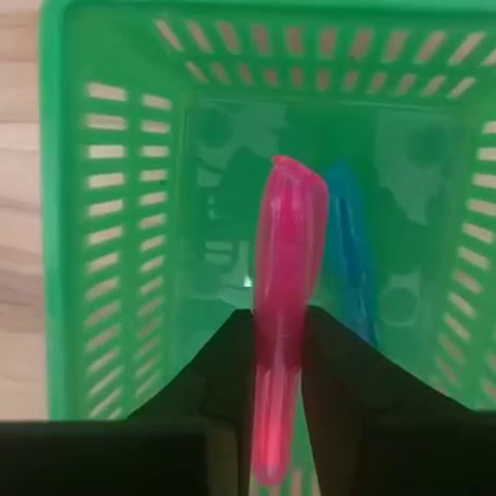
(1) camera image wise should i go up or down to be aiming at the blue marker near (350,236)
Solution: up
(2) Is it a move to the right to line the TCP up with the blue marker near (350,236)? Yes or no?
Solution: yes
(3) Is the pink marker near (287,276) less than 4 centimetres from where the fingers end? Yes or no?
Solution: yes
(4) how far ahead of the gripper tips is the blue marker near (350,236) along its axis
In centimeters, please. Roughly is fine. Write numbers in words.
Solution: four centimetres
